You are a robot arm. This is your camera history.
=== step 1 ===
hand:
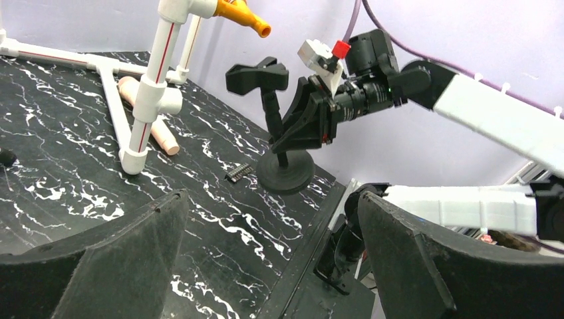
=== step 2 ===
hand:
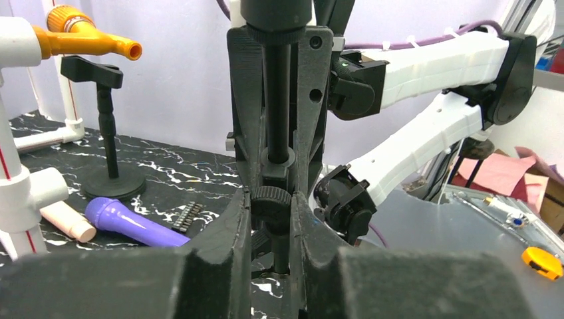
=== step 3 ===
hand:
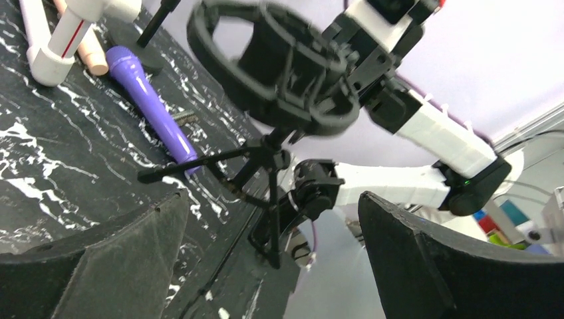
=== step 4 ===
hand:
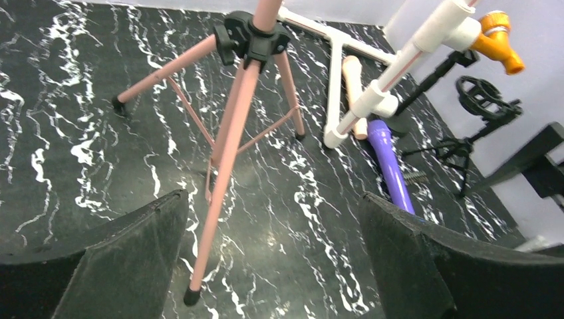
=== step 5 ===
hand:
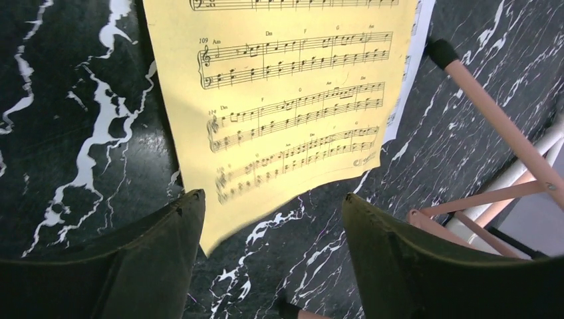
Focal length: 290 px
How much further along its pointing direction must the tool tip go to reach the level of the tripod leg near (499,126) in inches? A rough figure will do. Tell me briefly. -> Close to 4 inches.
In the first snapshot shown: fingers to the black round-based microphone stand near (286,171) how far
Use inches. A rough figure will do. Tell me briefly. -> Approximately 15 inches.
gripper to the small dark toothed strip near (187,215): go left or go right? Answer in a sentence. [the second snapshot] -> The answer is left.
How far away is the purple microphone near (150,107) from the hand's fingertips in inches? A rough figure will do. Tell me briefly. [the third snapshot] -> Around 14 inches, I'd say.
